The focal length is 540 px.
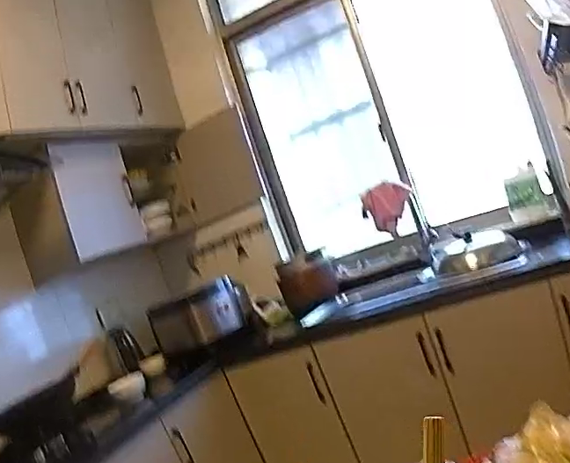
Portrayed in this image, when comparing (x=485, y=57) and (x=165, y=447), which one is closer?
(x=165, y=447)

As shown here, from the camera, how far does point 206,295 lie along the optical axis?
1812 millimetres

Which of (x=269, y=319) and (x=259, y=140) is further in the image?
(x=259, y=140)

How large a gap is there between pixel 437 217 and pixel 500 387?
2.695ft

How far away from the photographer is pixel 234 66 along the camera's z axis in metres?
2.343

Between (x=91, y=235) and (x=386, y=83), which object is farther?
(x=386, y=83)

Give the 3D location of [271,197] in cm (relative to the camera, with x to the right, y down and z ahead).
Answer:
(-6.1, -14.6, 230.1)

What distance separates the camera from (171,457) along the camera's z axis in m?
1.428

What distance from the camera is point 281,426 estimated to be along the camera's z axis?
67.59 inches

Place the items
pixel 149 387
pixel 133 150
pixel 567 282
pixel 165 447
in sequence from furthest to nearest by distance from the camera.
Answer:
1. pixel 133 150
2. pixel 149 387
3. pixel 165 447
4. pixel 567 282

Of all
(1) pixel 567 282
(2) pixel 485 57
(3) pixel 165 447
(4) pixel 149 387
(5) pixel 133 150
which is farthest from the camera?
(5) pixel 133 150

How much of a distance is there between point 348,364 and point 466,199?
83.0 cm

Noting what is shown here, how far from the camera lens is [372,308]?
1569 millimetres

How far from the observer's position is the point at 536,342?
132.7 centimetres

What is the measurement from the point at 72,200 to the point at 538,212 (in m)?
1.634

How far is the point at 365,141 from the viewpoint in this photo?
2174 mm

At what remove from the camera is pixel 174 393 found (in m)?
1.546

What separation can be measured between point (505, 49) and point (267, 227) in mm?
1174

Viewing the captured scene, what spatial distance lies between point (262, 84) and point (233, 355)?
1.212 meters

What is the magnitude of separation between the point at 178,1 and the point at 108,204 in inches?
41.11

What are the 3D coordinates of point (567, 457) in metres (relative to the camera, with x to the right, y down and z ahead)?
(0.444, 0.353, 0.717)

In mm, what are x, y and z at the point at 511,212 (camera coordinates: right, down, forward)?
(814, -90, 1854)

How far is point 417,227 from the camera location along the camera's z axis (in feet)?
6.588
